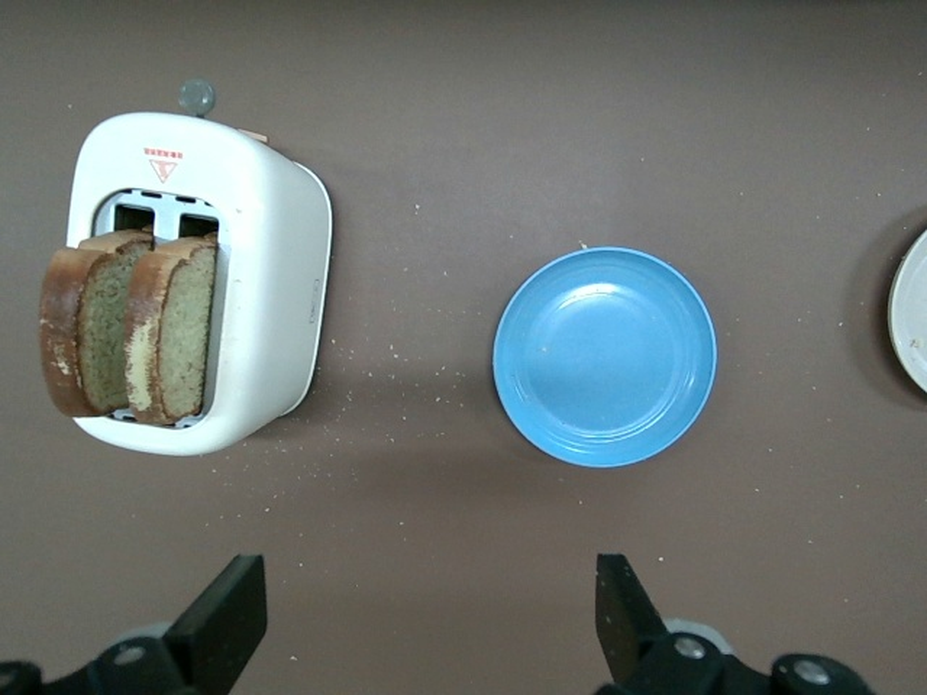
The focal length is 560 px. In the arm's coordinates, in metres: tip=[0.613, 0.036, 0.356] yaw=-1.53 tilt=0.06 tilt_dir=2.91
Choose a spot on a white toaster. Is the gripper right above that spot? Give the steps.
White toaster: at (181, 174)
Going straight down, the gripper lands at: (464, 362)
Gap right in the picture: about -0.167 m
Gap up in the picture: about 0.148 m
Picture right, in the arm's axes = (cos(yaw), sin(yaw)) = (cos(-1.53), sin(-1.53)) = (0.041, -0.999)
Picture up, in the arm's axes = (-sin(yaw), cos(yaw)) = (0.999, 0.041)
Move = gap right * picture right + gap up * picture up = -0.167 * (0.041, -0.999) + 0.148 * (0.999, 0.041) = (0.141, 0.173) m
Target = tip + move = (0.613, 0.036) + (0.141, 0.173) = (0.754, 0.209) m
Distance to move = sqrt(0.141^2 + 0.173^2) = 0.223 m
Lined up (within 0.02 m)? 0.223 >= 0.02, so no
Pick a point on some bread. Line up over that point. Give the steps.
Bread: at (84, 285)
Going straight down, the gripper lands at: (464, 362)
Gap right in the picture: about -0.192 m
Gap up in the picture: about 0.082 m
Picture right, in the arm's axes = (cos(yaw), sin(yaw)) = (cos(-1.53), sin(-1.53)) = (0.041, -0.999)
Picture up, in the arm's axes = (-sin(yaw), cos(yaw)) = (0.999, 0.041)
Move = gap right * picture right + gap up * picture up = -0.192 * (0.041, -0.999) + 0.082 * (0.999, 0.041) = (0.074, 0.195) m
Target = tip + move = (0.613, 0.036) + (0.074, 0.195) = (0.687, 0.231) m
Distance to move = sqrt(0.074^2 + 0.195^2) = 0.209 m
Lined up before the move (within 0.02 m)? 0.209 >= 0.02, so no
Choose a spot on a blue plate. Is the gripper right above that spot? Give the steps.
Blue plate: at (606, 348)
Going straight down, the gripper lands at: (464, 362)
Gap right in the picture: about 0.131 m
Gap up in the picture: about 0.011 m
Picture right, in the arm's axes = (cos(yaw), sin(yaw)) = (cos(-1.53), sin(-1.53)) = (0.041, -0.999)
Picture up, in the arm's axes = (-sin(yaw), cos(yaw)) = (0.999, 0.041)
Move = gap right * picture right + gap up * picture up = 0.131 * (0.041, -0.999) + 0.011 * (0.999, 0.041) = (0.016, -0.130) m
Target = tip + move = (0.613, 0.036) + (0.016, -0.130) = (0.629, -0.094) m
Distance to move = sqrt(0.016^2 + (-0.130)^2) = 0.131 m
Lined up (within 0.02 m)? 0.131 >= 0.02, so no
